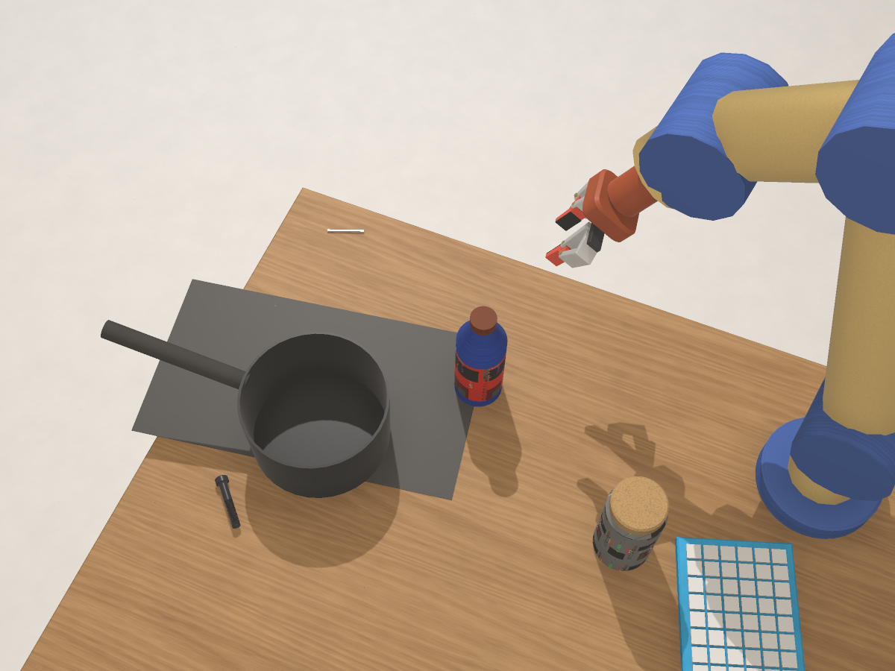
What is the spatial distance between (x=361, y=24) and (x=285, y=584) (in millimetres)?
1683

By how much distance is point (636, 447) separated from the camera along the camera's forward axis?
1306mm

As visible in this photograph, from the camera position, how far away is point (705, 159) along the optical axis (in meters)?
0.98

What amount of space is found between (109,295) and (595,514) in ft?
4.25

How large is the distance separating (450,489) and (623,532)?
229mm

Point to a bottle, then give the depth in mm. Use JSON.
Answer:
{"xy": [479, 358], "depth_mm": 1227}

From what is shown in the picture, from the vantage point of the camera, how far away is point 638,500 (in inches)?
44.63

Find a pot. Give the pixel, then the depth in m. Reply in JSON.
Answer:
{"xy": [298, 405], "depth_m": 1.323}

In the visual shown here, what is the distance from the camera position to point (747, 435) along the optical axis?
131.6 cm

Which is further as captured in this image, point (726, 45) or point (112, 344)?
point (726, 45)

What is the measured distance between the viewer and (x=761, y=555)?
122.5cm

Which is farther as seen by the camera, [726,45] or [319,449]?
[726,45]

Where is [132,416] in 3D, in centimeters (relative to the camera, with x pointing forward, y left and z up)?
(207.3, 59.4, -15.3)

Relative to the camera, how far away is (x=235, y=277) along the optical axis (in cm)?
222.6

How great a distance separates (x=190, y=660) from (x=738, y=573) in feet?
1.98

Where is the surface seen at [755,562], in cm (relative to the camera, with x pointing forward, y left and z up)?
(122.4, -34.3, -25.3)

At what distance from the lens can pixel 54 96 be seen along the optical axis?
245.4 cm

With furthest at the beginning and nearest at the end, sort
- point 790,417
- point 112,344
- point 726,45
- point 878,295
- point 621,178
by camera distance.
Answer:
point 726,45
point 112,344
point 790,417
point 621,178
point 878,295

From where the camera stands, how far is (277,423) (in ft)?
4.30
